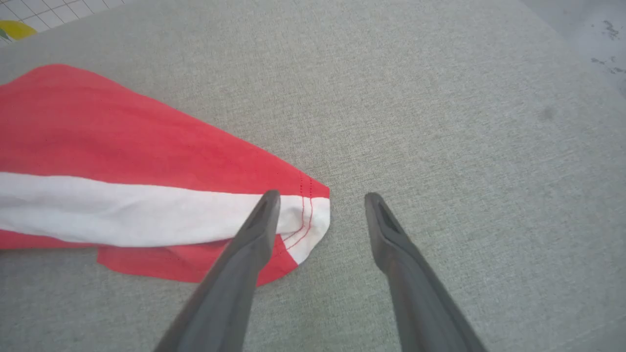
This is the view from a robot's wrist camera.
nearest pick (point (x=177, y=139), point (x=504, y=322)) ... point (x=504, y=322)
point (x=485, y=30) depth (from camera) (mm) ... 206
est. distance point (x=507, y=274) to point (x=177, y=139) (mm) ... 208
front-most of point (x=507, y=274), point (x=115, y=112) ... point (x=507, y=274)
